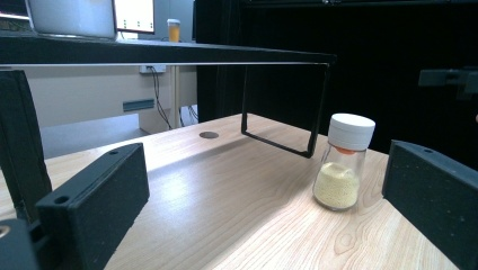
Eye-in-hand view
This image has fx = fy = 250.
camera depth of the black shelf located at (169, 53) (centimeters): 23
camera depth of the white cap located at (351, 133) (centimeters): 40
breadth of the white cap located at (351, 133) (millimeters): 66
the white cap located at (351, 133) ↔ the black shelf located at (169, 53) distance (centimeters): 31
